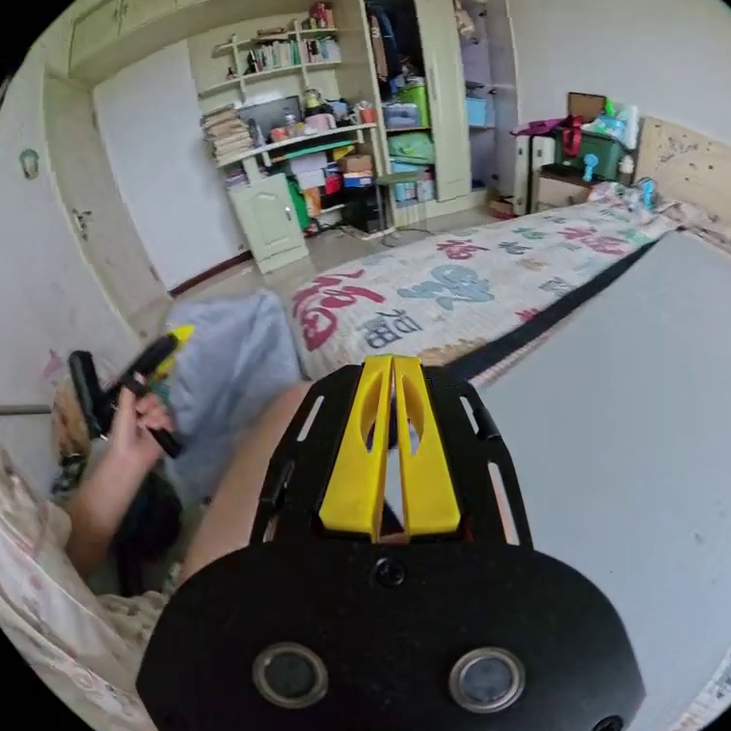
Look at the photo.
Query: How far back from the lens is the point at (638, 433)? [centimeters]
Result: roughly 19.2 centimeters
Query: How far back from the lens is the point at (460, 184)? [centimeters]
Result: roughly 218.0 centimeters
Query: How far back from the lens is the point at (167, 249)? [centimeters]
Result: roughly 207.4 centimeters
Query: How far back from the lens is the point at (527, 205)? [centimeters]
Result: roughly 169.7 centimeters
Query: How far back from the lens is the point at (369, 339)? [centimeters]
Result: roughly 41.5 centimeters
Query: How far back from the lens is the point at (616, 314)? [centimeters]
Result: roughly 31.7 centimeters
